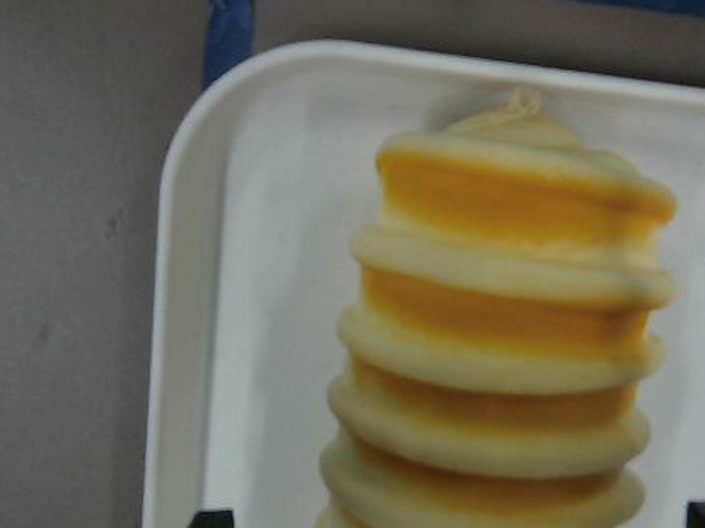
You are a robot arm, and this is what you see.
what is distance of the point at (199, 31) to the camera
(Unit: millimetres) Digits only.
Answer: 157
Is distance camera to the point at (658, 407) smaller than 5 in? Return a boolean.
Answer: False
